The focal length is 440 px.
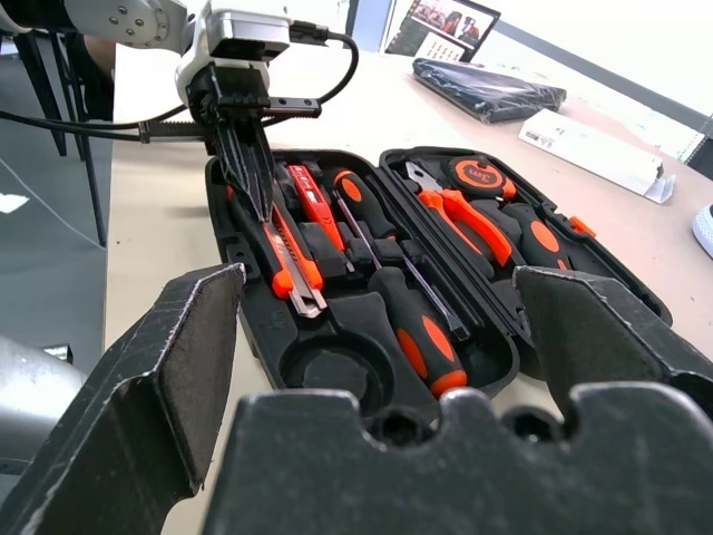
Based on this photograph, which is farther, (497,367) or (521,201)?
(521,201)

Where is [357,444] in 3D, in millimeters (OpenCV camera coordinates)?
(1, 19, 46)

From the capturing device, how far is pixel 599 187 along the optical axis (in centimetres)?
52.5

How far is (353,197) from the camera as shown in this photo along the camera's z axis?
349mm

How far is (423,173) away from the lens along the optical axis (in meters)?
0.400

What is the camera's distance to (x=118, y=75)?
0.477 m

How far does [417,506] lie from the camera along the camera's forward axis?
0.040 meters

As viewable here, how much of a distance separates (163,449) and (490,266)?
278 mm

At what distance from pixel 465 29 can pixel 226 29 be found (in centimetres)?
84.7

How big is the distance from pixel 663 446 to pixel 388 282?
23.6 centimetres

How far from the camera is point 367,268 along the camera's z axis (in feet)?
0.977

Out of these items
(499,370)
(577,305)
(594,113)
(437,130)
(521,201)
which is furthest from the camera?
(594,113)

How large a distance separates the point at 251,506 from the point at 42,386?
41.4cm

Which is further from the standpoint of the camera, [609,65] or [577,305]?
[609,65]

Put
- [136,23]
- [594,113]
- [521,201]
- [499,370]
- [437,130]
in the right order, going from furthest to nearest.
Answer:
[594,113], [437,130], [521,201], [136,23], [499,370]

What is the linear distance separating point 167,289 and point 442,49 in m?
1.056

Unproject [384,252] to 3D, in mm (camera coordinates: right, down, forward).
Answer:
(23, -10, 305)

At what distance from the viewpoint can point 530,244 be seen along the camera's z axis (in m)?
0.338

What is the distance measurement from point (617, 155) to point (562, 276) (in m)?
0.605

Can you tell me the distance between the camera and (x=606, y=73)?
0.828 meters

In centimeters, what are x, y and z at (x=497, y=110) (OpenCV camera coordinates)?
(20.7, -22.2, 62.4)

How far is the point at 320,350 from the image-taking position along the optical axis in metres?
0.242

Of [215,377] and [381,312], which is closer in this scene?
[215,377]
